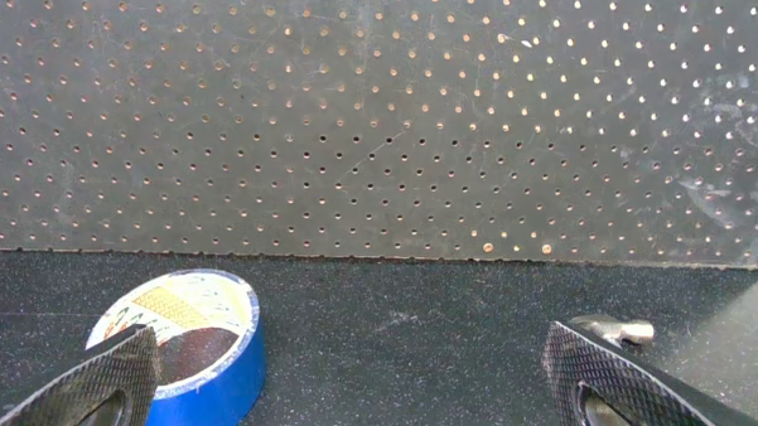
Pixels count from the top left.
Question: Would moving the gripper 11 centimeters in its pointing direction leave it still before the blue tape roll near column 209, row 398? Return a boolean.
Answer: False

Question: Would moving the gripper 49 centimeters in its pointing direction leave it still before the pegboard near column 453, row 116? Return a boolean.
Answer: False

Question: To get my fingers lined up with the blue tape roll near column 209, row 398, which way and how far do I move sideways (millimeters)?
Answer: Left: 72 millimeters.

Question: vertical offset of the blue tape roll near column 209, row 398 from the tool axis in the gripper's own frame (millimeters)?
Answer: Down: 108 millimeters.

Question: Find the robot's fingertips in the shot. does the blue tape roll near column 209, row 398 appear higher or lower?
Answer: Lower.

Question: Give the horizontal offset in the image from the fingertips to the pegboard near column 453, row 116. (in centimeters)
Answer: Right: 7.2 centimeters.

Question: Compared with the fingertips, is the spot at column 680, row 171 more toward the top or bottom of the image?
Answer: Top.

